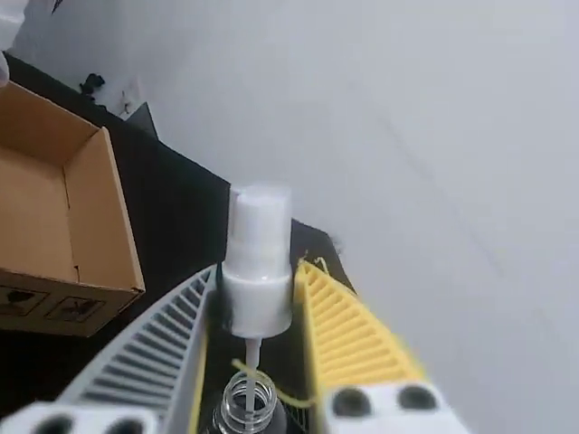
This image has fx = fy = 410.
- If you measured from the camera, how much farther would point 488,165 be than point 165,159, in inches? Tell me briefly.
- Looks like 5.3 inches.
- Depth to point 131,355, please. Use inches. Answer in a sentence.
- It's 3.5 inches away.
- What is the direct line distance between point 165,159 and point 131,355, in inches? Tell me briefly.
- 18.2 inches or so.
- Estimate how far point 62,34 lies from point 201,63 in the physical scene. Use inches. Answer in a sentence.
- It's about 32.2 inches.
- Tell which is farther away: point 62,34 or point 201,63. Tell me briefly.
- Point 62,34.
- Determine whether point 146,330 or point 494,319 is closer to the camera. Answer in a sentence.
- Point 146,330 is in front.
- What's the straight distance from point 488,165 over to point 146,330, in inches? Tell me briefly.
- Estimated: 26.7 inches.
